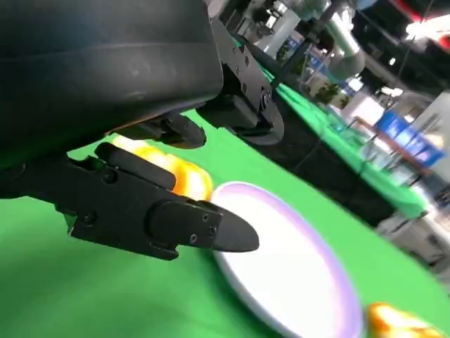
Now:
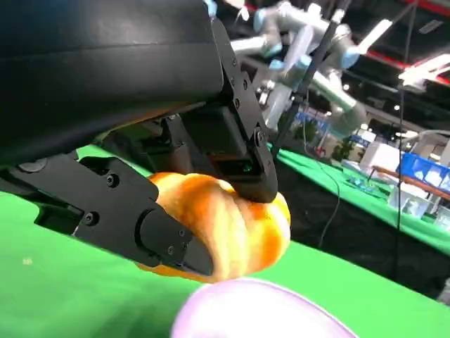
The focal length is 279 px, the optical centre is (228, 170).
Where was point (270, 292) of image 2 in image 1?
[266, 198]
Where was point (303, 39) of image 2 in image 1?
out of view
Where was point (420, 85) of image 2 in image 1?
[422, 44]
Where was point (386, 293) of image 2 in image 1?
[340, 218]
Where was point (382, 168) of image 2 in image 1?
[364, 121]
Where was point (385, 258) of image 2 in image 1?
[341, 196]
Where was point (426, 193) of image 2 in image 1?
[391, 151]
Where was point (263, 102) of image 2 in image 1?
[269, 26]
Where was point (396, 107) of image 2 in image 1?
[392, 61]
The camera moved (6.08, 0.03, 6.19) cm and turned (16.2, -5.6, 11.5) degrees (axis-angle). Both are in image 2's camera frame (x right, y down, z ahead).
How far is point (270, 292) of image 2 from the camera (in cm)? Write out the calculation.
Match in image 1: (266, 198)
Lens distortion: small
Corrected for the turn = (266, 198) rotated by (-16.2, 5.6, -11.5) degrees = (312, 271)
Disparity in x = 312 − 270 = 42 px
Pixels from centre = 312 − 228 = 84 px
Depth = (focal length × move right − pixels from centre × move ahead) / disparity = (279 × 6.08 − 84 × 6.19) / 42 = (1696.32 − 519.96) / 42 = 1176.36 / 42 = 28.0 cm
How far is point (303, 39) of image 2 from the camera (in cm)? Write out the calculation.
Match in image 1: out of view, so can't triangulate
Estimated depth ≈ 157.5 cm
